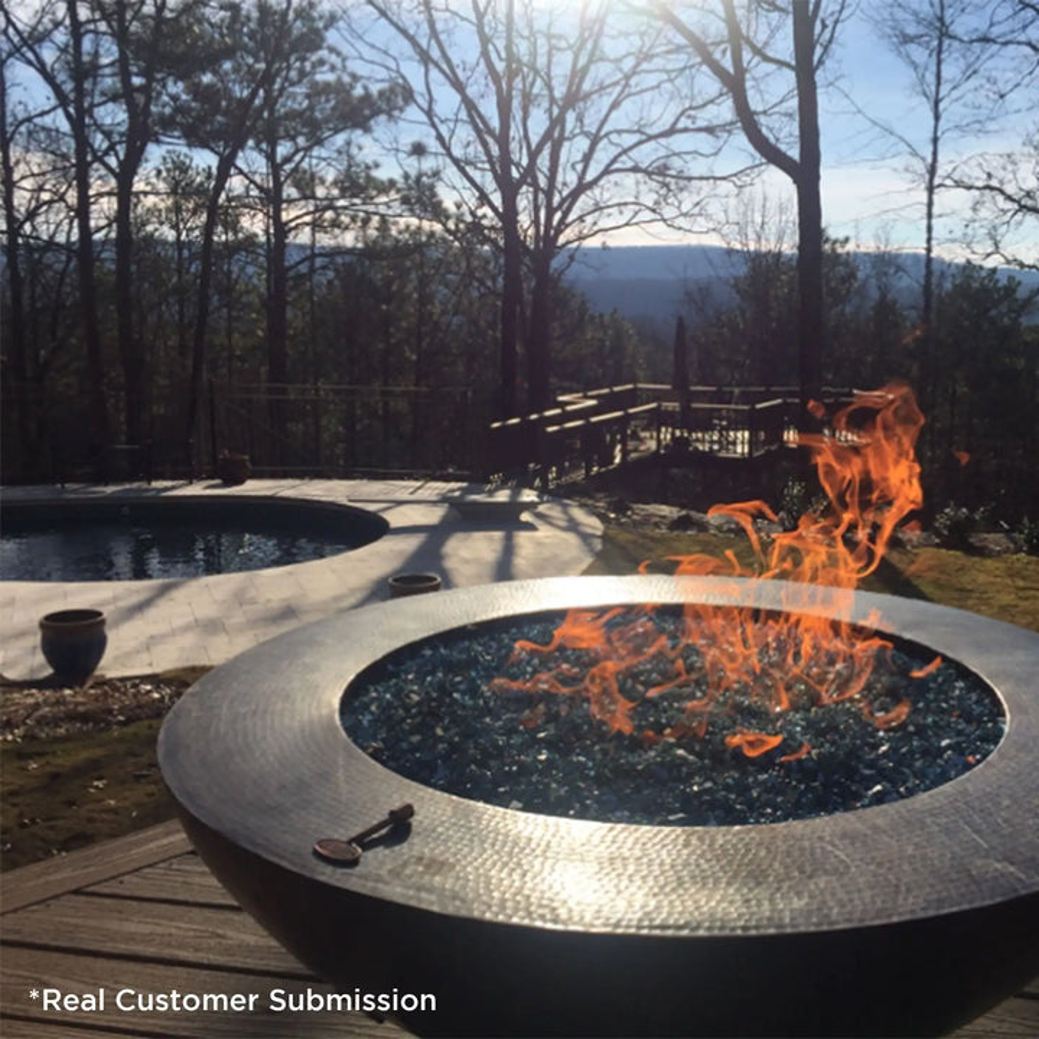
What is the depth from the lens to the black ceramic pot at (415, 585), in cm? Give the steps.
Edges: (387, 587), (442, 580)
Actual span across the line of sight ≈ 31.1 cm
Apparent span = √((442 - 387)² + (587 - 580)²) = 55 px
Focal length ≈ 970 px
Distance from the camera = focal length · actual span / apparent span = 970 · 31.1 / 55 = 548.5 cm
